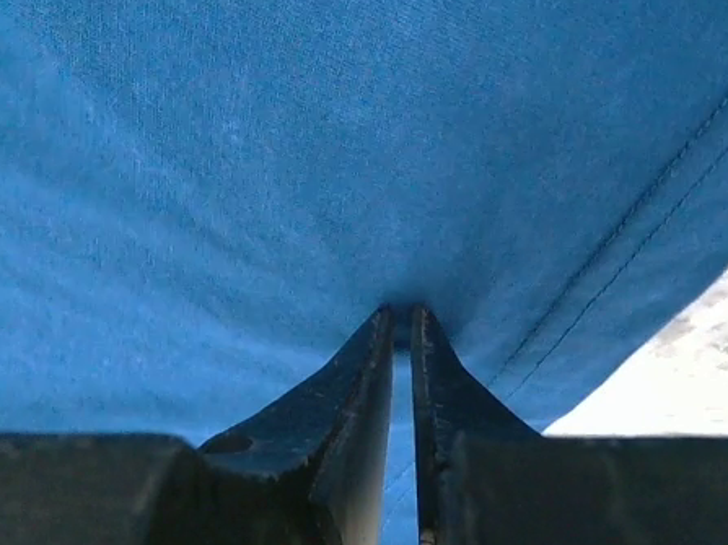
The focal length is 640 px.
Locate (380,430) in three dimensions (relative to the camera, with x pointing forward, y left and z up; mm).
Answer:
(98, -3, -24)

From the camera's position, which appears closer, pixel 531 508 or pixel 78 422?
pixel 531 508

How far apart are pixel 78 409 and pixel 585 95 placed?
17.1 centimetres

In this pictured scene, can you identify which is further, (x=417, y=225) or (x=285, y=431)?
(x=417, y=225)

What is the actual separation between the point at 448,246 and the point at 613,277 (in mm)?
36

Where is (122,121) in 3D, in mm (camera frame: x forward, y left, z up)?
(118, 43, 27)

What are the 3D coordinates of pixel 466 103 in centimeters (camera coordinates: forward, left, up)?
(10.7, -1.8, 2.9)

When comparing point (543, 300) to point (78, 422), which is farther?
point (78, 422)

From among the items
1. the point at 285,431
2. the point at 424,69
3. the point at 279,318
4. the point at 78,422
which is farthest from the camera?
the point at 78,422

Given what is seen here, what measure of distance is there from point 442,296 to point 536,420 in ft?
0.188

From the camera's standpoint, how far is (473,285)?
13.8cm

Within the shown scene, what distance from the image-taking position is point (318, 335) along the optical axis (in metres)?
0.155

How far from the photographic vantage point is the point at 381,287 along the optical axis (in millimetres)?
142

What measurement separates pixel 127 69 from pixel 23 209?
0.044 meters

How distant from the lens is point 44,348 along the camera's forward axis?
0.582ft

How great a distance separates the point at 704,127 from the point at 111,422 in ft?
0.599

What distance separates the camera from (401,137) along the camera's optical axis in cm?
11.4

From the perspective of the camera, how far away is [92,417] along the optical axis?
204 millimetres

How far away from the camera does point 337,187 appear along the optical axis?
124mm

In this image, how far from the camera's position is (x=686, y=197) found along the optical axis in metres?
0.115

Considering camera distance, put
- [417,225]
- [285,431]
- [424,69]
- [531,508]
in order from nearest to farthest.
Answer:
[531,508] → [285,431] → [424,69] → [417,225]

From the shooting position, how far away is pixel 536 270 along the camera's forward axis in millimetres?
134

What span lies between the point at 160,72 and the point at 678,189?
95 mm
